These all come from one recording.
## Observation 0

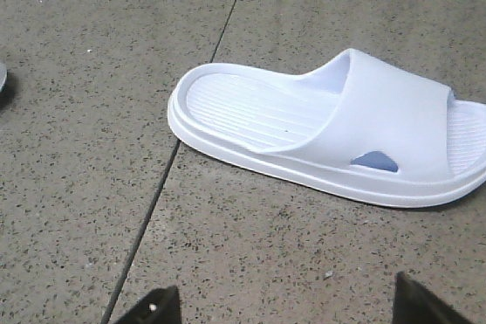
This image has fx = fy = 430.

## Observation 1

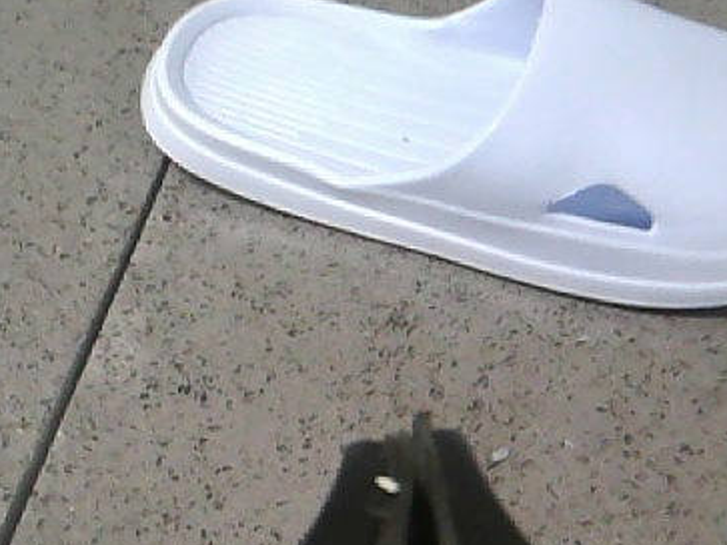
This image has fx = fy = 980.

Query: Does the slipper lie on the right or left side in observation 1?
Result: right
